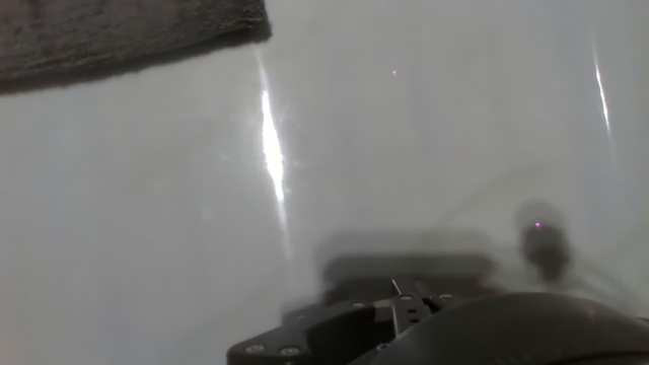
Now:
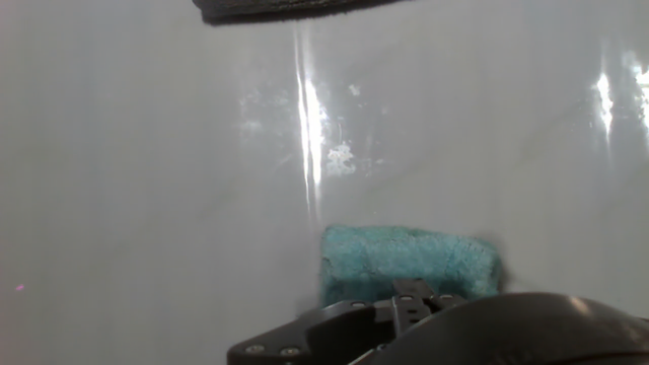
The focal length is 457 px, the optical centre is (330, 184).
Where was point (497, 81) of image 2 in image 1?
[370, 159]
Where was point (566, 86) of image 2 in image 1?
[470, 160]
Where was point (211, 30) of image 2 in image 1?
out of view
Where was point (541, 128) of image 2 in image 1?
[438, 223]
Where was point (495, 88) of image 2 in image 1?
[368, 170]
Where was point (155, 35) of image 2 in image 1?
out of view
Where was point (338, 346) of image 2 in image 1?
on the gripper
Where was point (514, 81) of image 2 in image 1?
[395, 158]
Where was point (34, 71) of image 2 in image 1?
out of view
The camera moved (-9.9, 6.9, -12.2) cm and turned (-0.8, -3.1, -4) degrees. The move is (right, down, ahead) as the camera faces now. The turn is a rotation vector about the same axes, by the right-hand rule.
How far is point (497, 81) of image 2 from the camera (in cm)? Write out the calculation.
Match in image 1: (370, 159)
Lens distortion: small
Corrected for the turn = (370, 159) rotated by (0.8, 3.1, 4) degrees = (397, 156)
Disparity in x = 397 - 497 = -100 px
Pixels from centre = 397 - 330 = 67 px
Depth = (focal length * move right - pixels from centre * move ahead) / disparity = (457 * (-9.9) - 67 * (-12.2)) / (-100) = (-4524.3 - (-817.4)) / (-100) = -3706.9 / (-100) = 37.1 cm
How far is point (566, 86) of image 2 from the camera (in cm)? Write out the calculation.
Match in image 1: (470, 160)
Lens distortion: small
Corrected for the turn = (470, 160) rotated by (0.8, 3.1, 4) degrees = (499, 164)
Disparity in y = 164 - 86 = 78 px
Pixels from centre = 164 - 184 = -20 px
Depth = (focal length * move down - pixels from centre * move ahead) / disparity = (457 * 6.9 - (-20) * (-12.2)) / 78 = (3153.3 - 244) / 78 = 2909.3 / 78 = 37.3 cm
